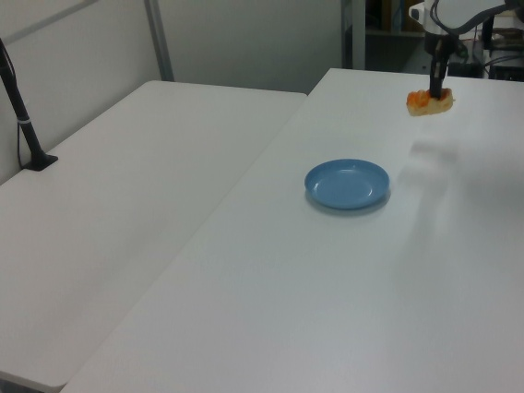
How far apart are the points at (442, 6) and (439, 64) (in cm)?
21.6
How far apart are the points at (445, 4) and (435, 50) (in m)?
0.194
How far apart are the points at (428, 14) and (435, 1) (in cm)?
11.4
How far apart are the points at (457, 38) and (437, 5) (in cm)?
18.3
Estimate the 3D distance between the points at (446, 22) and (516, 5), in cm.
13.2
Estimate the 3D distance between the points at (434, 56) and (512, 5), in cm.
27.6
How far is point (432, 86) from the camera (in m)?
1.317
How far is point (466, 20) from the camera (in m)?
1.067
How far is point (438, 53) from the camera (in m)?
1.264
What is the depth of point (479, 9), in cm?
104.3
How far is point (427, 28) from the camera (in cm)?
123.5
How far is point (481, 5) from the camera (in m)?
1.037
